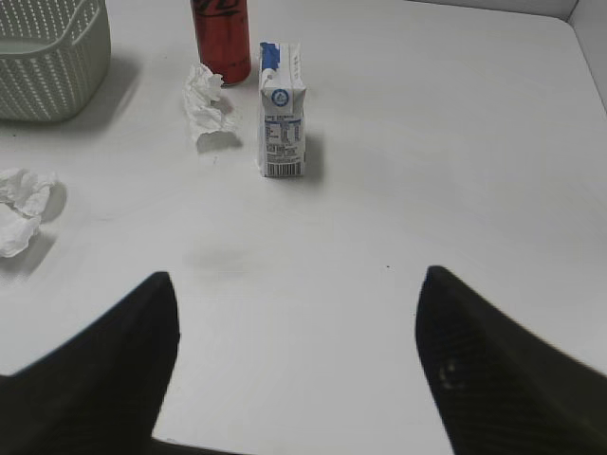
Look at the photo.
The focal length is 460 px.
<question>Should a rope on the tissue seen at (207, 118) be pulled rightwards to centre it in the frame?</question>
<answer>yes</answer>
<question>If the gripper moved sideways into the tissue seen at (207, 118), which side of the gripper, left or right, would lead into the contact, as the camera sees it?</question>
<answer>left</answer>
